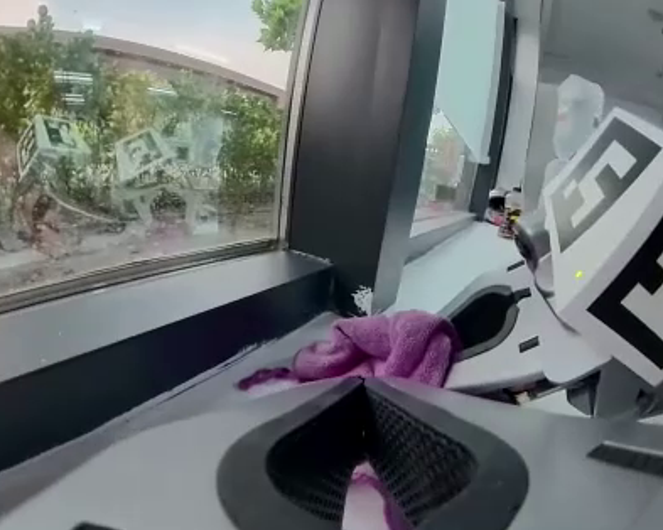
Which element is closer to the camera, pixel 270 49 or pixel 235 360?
pixel 235 360

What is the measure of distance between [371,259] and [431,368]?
0.382 ft

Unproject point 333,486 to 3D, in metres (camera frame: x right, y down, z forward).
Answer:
(-0.001, 0.080, 0.076)

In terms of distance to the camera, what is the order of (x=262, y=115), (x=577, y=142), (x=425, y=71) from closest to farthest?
(x=425, y=71) < (x=262, y=115) < (x=577, y=142)

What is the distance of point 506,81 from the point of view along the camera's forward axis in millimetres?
1278

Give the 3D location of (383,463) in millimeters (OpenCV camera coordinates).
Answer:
(19, 78, 84)

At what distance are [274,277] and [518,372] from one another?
0.596 feet

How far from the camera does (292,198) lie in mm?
267

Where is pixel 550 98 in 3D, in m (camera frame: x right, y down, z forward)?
(2.029, -1.575, 1.616)

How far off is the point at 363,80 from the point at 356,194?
4.09 inches

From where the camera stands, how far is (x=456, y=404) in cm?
7.5

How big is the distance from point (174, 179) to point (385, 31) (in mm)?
220

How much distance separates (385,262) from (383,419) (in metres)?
0.164

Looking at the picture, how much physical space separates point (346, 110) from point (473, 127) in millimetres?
1166

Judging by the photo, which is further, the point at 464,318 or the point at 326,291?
the point at 326,291

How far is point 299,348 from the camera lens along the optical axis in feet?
0.679

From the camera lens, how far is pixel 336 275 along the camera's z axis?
0.252 m

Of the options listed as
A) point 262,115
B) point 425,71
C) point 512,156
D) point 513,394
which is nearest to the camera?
point 513,394

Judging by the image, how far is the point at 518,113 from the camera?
1797 mm

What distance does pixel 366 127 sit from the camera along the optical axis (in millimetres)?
200

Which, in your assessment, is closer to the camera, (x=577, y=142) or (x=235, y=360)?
(x=235, y=360)

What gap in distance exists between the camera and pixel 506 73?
126.0 cm

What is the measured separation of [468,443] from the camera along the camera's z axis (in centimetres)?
5.1
